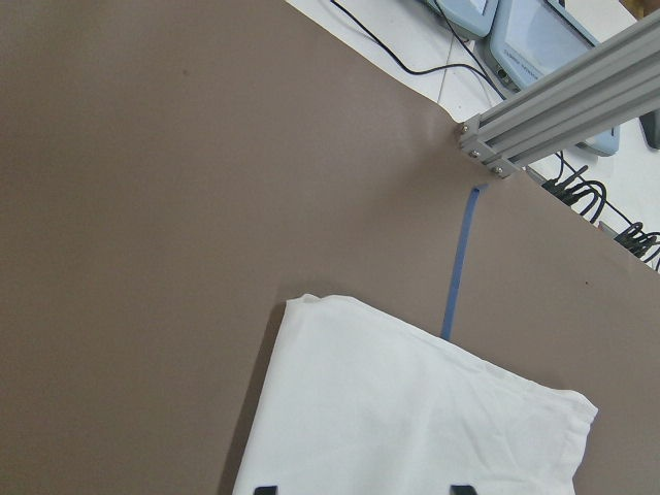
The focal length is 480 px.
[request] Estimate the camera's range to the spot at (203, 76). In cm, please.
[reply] 34.6 centimeters
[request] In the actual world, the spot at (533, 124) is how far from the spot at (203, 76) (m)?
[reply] 0.277 meters
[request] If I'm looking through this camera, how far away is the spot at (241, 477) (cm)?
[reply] 29.3 centimeters
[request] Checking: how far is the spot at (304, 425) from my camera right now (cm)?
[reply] 32.2 centimeters
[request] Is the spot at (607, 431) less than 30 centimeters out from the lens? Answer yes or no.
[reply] no
